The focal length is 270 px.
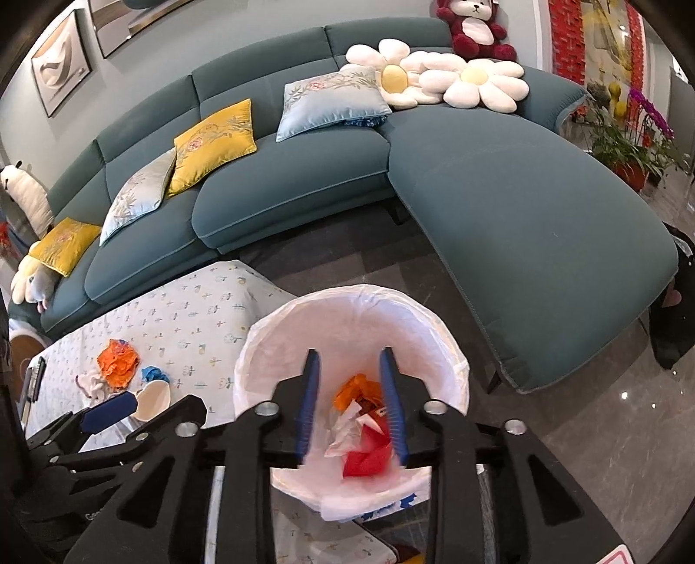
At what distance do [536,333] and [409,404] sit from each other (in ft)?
1.237

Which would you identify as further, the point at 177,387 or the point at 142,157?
the point at 142,157

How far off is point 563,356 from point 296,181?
812mm

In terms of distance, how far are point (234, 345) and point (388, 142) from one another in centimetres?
77.1

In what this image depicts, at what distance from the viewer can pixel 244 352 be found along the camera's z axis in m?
0.286

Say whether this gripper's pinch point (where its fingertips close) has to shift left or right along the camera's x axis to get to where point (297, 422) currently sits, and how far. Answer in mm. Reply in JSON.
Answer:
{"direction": "left", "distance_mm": 18}

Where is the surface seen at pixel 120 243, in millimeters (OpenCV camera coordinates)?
(-932, -196, 787)

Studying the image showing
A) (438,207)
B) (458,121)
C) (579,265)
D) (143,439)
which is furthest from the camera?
(458,121)

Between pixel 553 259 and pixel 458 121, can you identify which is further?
pixel 458 121

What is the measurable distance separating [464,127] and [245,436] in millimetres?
943

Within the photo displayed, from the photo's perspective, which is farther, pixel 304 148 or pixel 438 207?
pixel 304 148

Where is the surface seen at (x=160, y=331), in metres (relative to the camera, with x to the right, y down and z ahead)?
(-0.337, 0.070, 0.390)

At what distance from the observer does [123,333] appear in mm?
413

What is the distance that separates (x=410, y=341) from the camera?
34.0 cm

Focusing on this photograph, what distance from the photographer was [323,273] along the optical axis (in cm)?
99.9

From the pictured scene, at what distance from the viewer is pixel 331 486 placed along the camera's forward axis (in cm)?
23.5

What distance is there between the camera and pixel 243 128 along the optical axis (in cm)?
87.4

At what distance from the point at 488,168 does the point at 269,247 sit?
0.918 meters

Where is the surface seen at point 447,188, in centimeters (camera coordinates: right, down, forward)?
(21.9, -23.2, 54.4)

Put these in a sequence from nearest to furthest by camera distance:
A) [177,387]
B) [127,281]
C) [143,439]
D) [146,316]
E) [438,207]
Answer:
[143,439]
[177,387]
[146,316]
[438,207]
[127,281]

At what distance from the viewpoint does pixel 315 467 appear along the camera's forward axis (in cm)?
29.9

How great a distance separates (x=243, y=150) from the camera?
84.0 cm

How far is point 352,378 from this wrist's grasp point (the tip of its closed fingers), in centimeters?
33.5

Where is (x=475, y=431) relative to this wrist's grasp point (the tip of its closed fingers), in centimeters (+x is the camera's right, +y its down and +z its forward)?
(3.9, 0.7, -5.9)

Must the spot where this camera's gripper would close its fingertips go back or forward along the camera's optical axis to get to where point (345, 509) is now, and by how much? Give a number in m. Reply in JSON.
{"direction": "forward", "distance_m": 0.047}

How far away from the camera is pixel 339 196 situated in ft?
2.779

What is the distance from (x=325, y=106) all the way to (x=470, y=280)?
785mm
